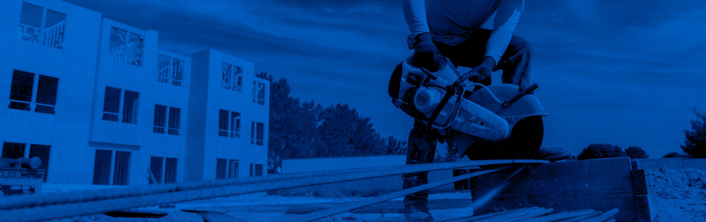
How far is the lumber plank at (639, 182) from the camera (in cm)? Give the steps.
Edges: (638, 169), (640, 195)
Physical span ~ 10.7 cm
Span in pixels = sqrt((640 - 638)**2 + (195 - 169)**2) = 26 px
Focal length ~ 470 px
Depth = focal length * physical span / span in pixels = 470 * 10.7 / 26 = 193.4 cm
